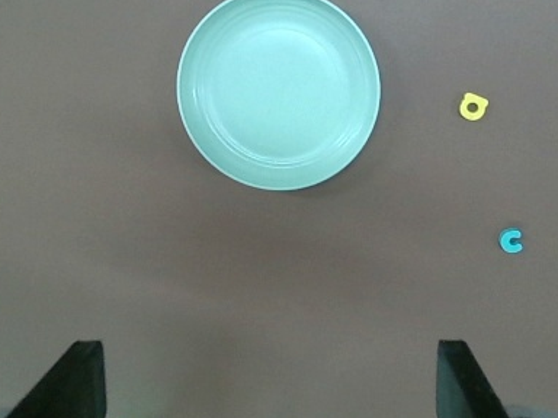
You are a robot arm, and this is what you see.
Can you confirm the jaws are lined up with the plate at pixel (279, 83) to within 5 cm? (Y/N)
N
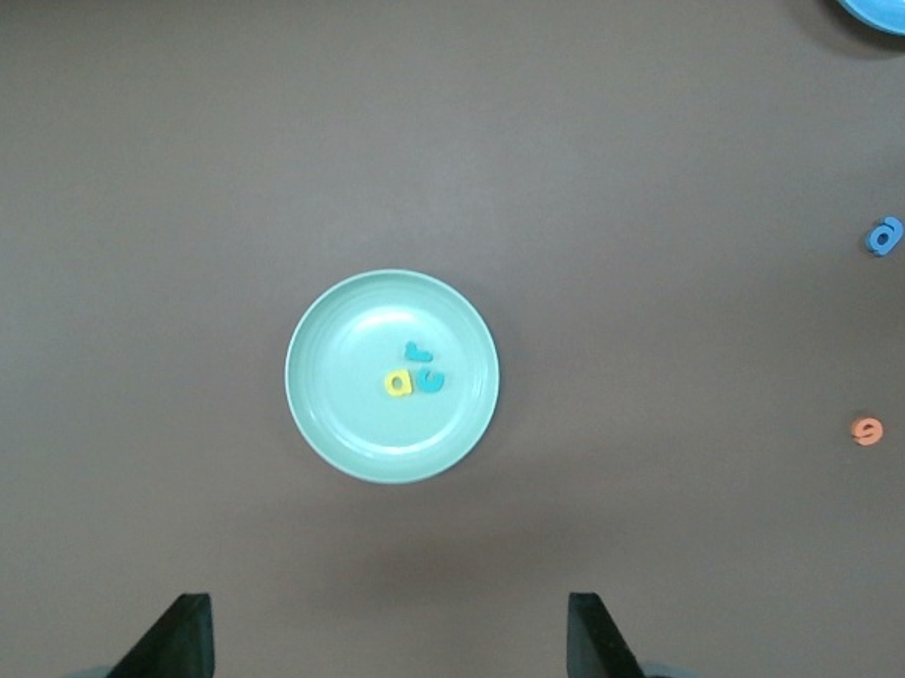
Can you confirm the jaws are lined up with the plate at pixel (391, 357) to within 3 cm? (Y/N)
N
